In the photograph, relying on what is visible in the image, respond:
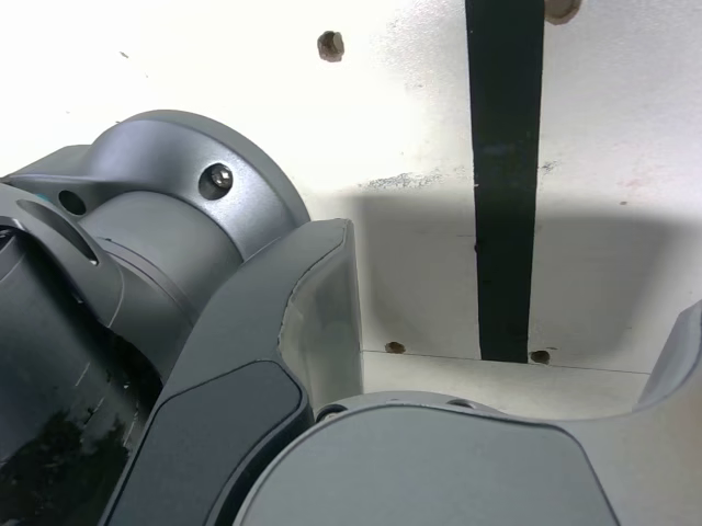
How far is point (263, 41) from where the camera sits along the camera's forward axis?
13.6 centimetres

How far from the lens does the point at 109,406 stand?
11.3 centimetres

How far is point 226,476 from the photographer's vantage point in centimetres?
5.9

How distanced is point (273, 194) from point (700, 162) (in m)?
0.135

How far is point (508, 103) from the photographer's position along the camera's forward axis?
0.128m

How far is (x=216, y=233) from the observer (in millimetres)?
156

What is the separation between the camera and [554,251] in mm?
154

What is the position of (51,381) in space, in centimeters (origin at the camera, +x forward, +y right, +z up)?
(9.8, -6.8, -2.7)

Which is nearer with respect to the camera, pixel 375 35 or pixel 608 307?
pixel 375 35

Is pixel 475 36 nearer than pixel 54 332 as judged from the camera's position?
No

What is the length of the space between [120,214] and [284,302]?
0.294 feet

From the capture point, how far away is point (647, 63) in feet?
0.369

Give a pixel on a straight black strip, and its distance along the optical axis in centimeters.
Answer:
[506,164], 13.9 centimeters

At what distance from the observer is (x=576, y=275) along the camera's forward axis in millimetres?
157

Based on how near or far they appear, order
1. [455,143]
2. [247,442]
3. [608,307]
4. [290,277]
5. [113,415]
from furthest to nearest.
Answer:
[608,307] > [455,143] > [113,415] > [290,277] > [247,442]

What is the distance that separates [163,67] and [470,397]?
199 mm

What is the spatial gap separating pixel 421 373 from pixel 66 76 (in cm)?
20.0

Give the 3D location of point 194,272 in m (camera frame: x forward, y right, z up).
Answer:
(0.142, -0.051, -0.003)
